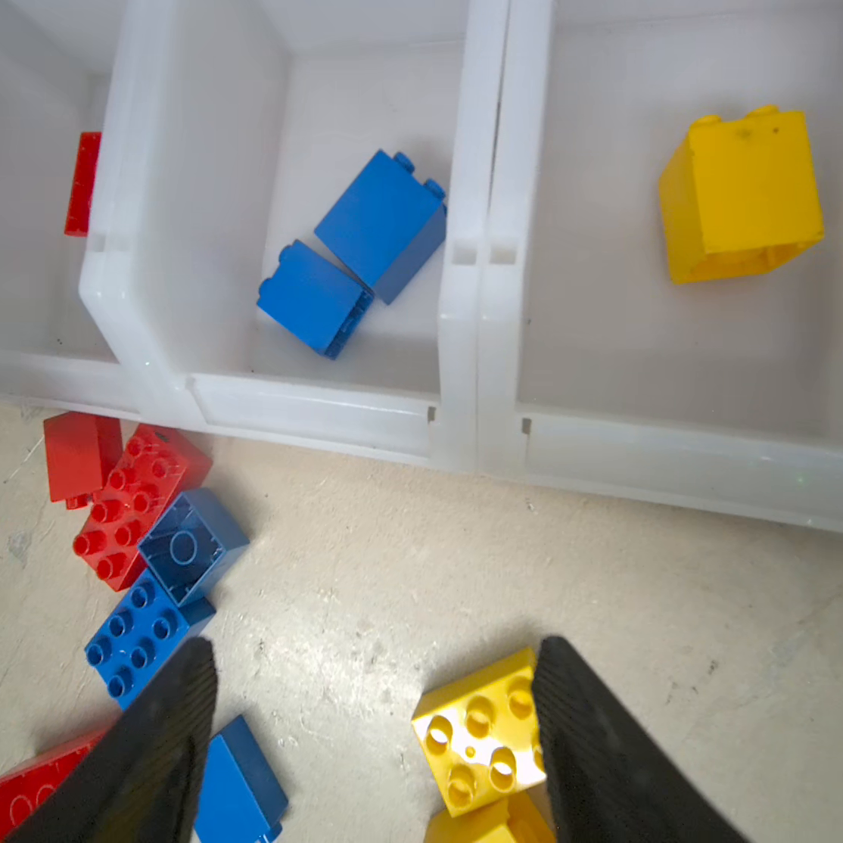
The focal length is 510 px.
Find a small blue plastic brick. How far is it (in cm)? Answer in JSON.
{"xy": [381, 226], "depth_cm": 19.0}
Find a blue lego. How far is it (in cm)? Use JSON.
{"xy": [310, 296], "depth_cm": 21.1}
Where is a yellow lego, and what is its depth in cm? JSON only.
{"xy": [739, 185], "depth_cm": 15.5}
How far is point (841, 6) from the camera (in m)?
0.180
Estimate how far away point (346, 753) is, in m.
0.208
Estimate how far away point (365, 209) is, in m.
0.192
